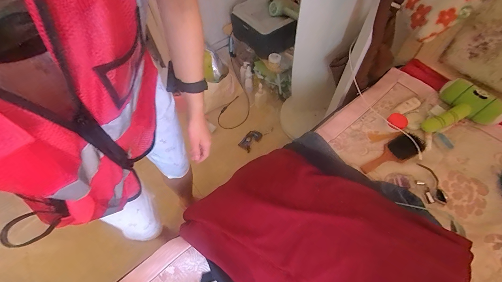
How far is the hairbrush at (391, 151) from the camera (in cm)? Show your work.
Edges: (360, 169), (420, 139)
True size across the line of sight ≈ 22.2 cm
Size in pixels = √((420 - 360)² + (169 - 139)²) = 67 px
Focal length ≈ 220 px
Depth = focal length × true size / size in pixels = 220 × 22.2 / 67 = 72.9 cm
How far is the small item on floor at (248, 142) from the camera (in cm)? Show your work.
Edges: (258, 131), (243, 149)
True size across the line of sight ≈ 14.1 cm
Size in pixels = √((258 - 243)² + (149 - 131)²) = 23 px
Depth = focal length × true size / size in pixels = 220 × 14.1 / 23 = 134.9 cm
